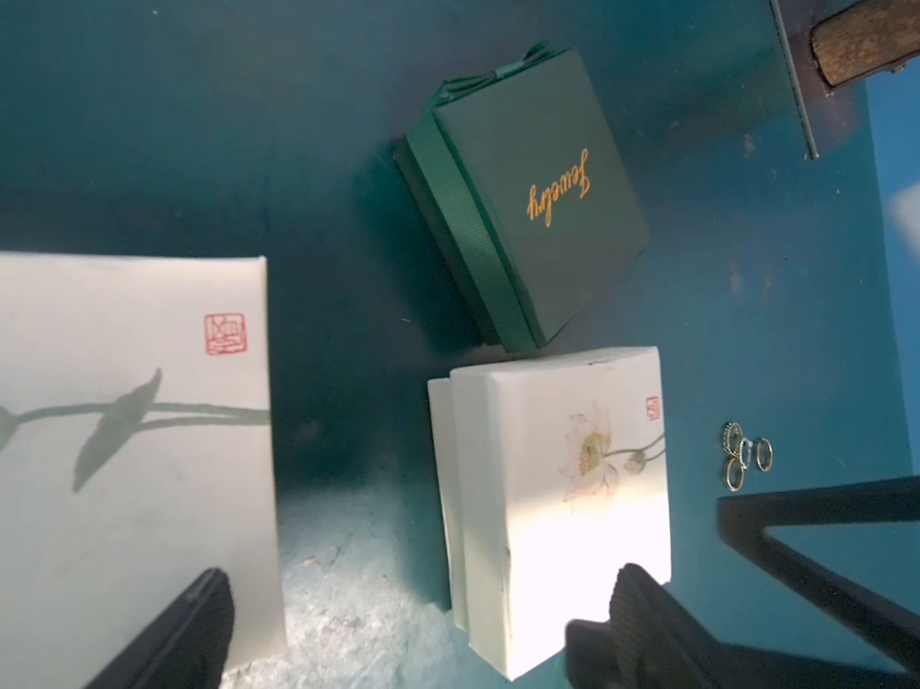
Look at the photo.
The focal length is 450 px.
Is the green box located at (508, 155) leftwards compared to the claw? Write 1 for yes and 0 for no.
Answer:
0
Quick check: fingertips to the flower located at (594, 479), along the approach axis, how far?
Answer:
4.7 centimetres or so.
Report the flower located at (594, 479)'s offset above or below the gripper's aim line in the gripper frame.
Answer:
Shift 2.6 centimetres down.
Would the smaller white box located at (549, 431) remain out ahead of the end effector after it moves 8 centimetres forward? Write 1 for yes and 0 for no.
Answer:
0
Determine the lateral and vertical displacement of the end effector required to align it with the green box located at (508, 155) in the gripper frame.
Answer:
Shift 2.9 centimetres right and 6.1 centimetres up.
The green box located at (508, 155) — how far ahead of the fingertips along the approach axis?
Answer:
Around 9.8 centimetres forward.
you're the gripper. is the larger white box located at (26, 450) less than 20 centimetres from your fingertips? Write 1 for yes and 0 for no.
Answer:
1
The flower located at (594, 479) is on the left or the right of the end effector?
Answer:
Hmm, right.
